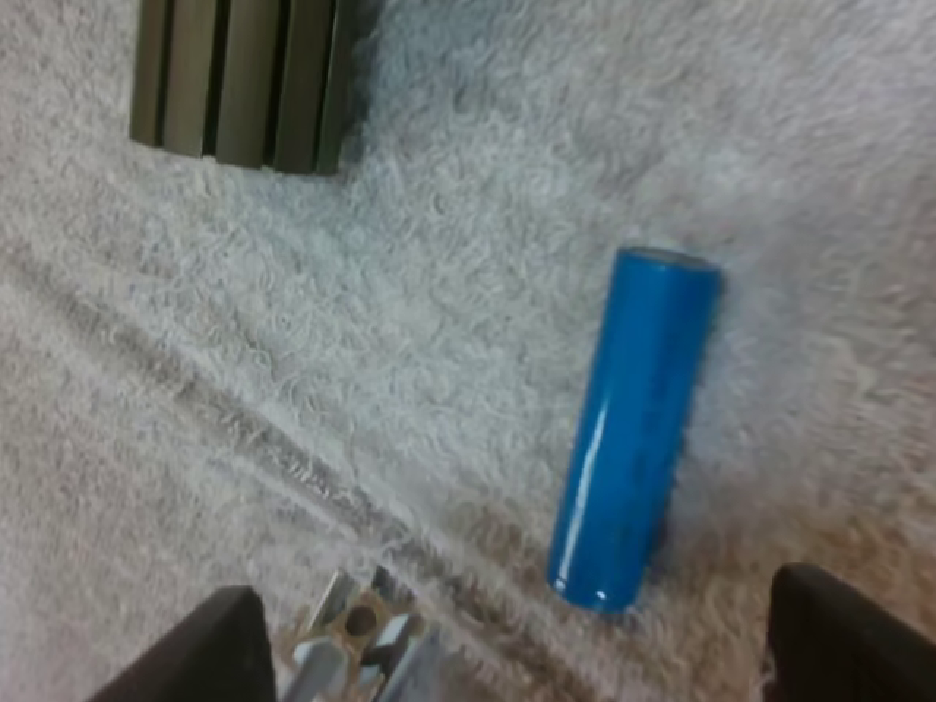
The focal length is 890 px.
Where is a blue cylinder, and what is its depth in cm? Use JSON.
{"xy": [664, 293], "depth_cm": 14.8}
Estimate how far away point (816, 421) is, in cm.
15.3
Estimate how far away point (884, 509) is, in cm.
15.0
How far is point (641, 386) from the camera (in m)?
0.153
